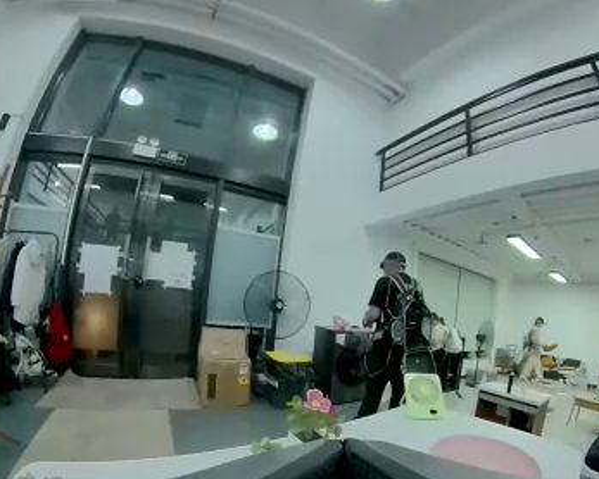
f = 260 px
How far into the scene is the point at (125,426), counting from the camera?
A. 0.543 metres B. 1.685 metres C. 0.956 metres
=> B
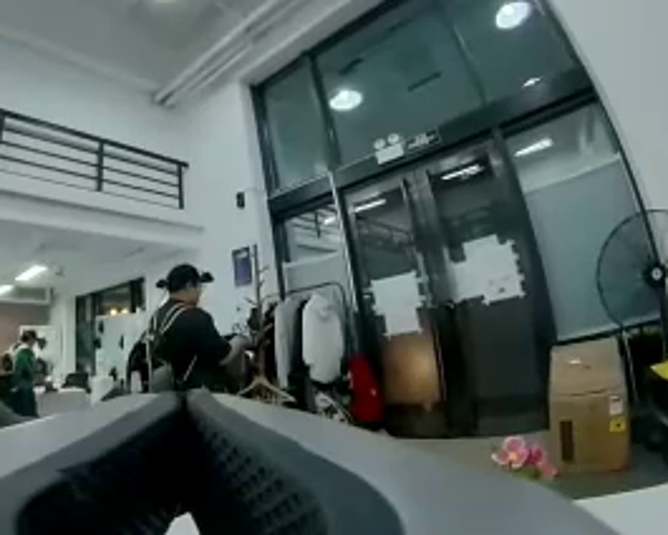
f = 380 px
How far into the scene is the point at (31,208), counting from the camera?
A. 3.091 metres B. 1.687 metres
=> A
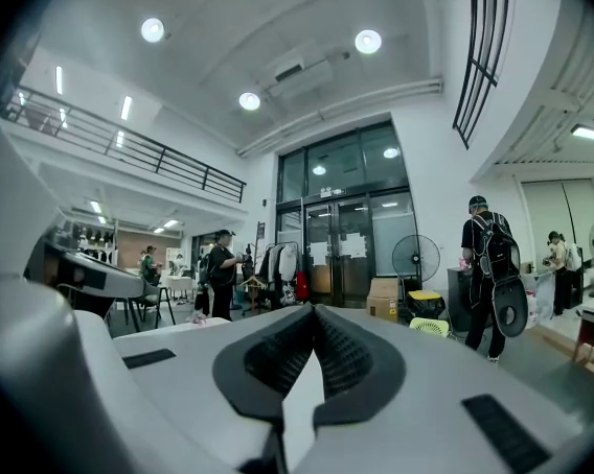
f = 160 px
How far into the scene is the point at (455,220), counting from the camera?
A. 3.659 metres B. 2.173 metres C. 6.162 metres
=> B
